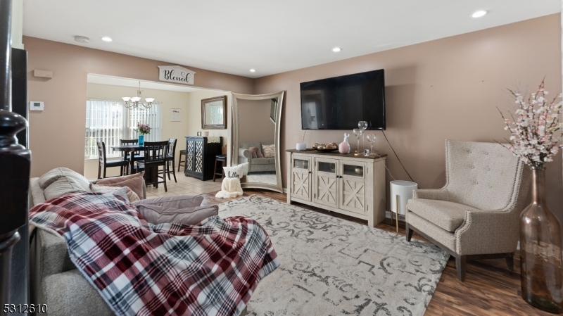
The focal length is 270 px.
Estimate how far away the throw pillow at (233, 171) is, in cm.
510.5
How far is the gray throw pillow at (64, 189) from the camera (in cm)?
171.4
